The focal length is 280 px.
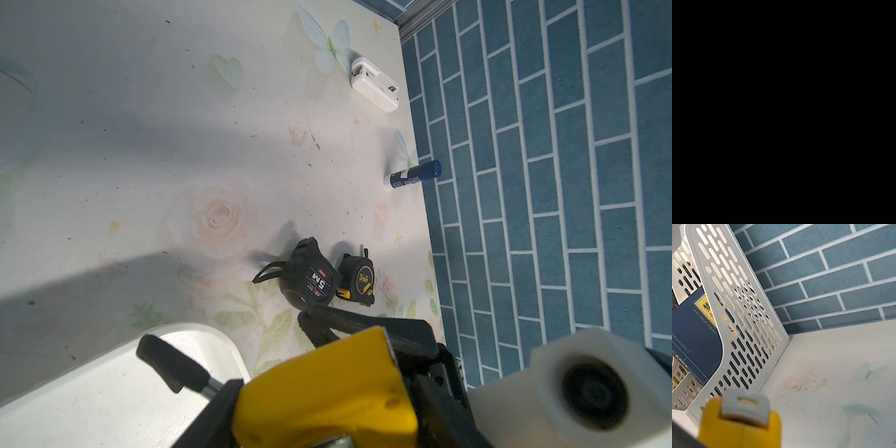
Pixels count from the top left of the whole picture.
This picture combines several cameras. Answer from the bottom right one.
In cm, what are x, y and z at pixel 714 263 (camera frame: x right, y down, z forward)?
(-11.0, -10.3, 43.8)

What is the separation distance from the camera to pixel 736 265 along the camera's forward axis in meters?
0.474

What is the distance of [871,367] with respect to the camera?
41.5 cm

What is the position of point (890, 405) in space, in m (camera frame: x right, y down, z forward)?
(0.124, 0.080, 0.352)

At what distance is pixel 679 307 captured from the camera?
0.449m

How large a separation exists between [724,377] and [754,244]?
0.245 meters

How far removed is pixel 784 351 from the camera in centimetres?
55.8

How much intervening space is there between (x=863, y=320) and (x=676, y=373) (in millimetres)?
363

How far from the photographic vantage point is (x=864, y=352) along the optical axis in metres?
0.446

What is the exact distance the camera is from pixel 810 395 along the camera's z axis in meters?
0.426

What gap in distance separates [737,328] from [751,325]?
3.1cm

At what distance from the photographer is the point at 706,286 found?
0.421 m

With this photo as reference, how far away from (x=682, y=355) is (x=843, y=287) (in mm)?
295

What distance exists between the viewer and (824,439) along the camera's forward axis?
1.160 ft

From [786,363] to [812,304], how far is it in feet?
0.403

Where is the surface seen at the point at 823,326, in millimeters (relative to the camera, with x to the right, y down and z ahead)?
(76, -15, 591)

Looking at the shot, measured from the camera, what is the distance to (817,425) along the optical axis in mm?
376

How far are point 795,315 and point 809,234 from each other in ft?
0.544
